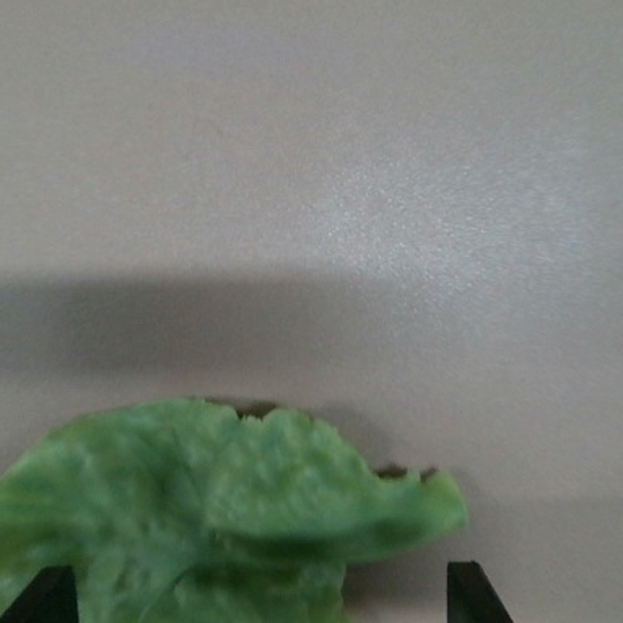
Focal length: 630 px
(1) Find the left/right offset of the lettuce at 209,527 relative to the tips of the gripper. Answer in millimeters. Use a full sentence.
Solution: The arm's lateral step to align the jaws with the lettuce at 209,527 is 14 mm left.
